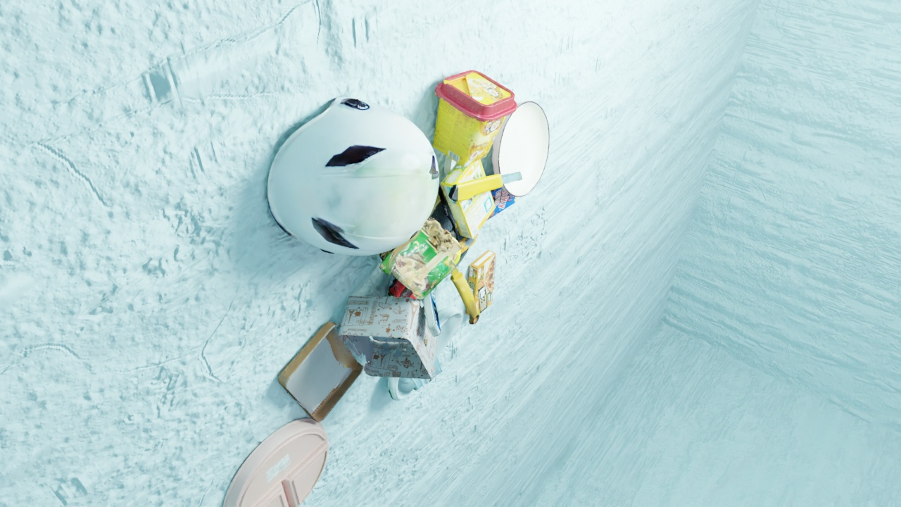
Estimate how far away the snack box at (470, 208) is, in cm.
116.9
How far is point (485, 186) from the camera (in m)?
1.15
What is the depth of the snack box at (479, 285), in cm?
147.9
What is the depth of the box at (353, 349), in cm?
111.8
